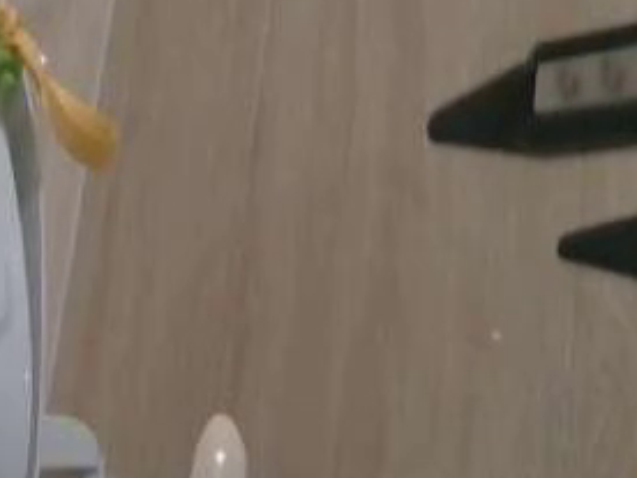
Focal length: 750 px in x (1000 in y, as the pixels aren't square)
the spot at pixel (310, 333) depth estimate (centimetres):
67
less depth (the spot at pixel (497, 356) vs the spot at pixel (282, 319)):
spot at pixel (497, 356)
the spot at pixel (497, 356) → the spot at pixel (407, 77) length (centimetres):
22
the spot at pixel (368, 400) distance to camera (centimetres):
62
